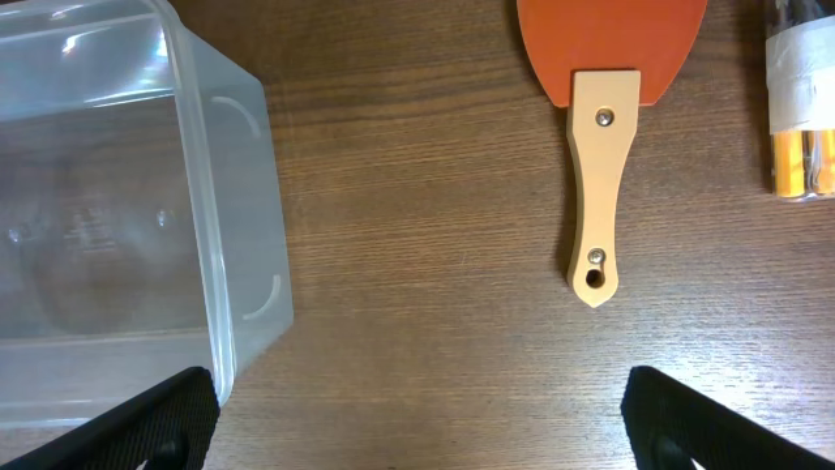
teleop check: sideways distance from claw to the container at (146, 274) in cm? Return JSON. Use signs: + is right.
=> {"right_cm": -18.8}
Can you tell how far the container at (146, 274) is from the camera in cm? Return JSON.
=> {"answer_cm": 29.5}
